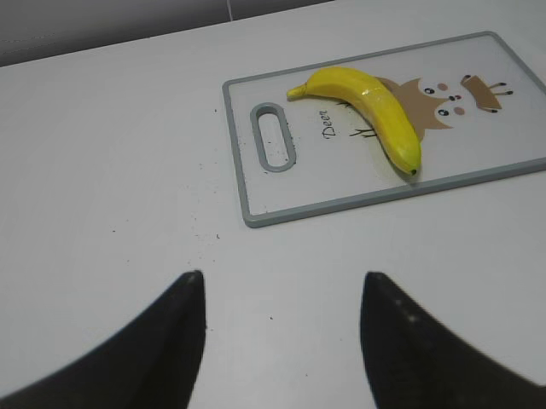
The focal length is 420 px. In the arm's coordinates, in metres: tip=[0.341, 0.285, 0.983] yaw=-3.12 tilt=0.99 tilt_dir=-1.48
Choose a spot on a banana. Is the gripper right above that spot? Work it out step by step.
Banana: at (347, 84)
Where the gripper would land: below the picture
Error right in the picture: about 0.056 m
Error up in the picture: about 0.326 m
Picture right, in the arm's axes = (cos(yaw), sin(yaw)) = (cos(-3.12), sin(-3.12)) = (-1.000, -0.022)
Picture up, in the arm's axes = (-sin(yaw), cos(yaw)) = (0.022, -1.000)
Move = error right * picture right + error up * picture up = 0.056 * (-1.000, -0.022) + 0.326 * (0.022, -1.000) = (-0.049, -0.327) m
Target = tip + move = (0.341, 0.285) + (-0.049, -0.327) = (0.292, -0.042) m
Distance to move = sqrt((-0.049)^2 + (-0.327)^2) = 0.331 m
Lined up (within 0.02 m)? 0.331 >= 0.02, so no
